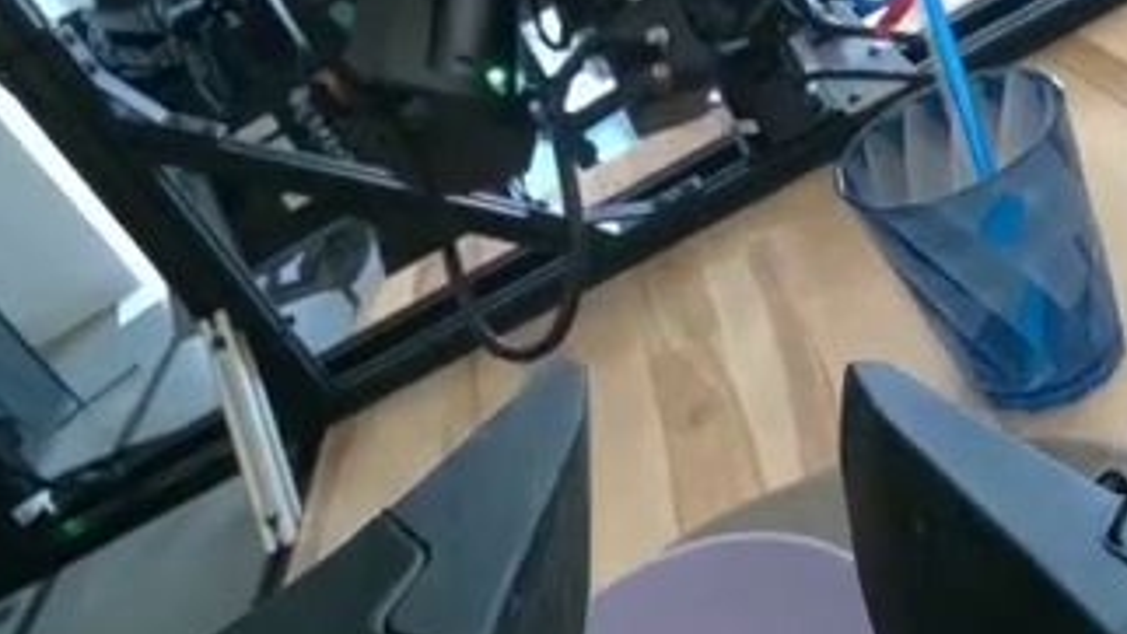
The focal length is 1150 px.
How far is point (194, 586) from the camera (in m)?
0.674
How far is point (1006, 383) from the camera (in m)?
0.448
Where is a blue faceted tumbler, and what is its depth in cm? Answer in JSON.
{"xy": [992, 243], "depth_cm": 40.6}
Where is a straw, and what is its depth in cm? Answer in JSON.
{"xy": [960, 110], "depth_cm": 42.5}
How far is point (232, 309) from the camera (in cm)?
70.9
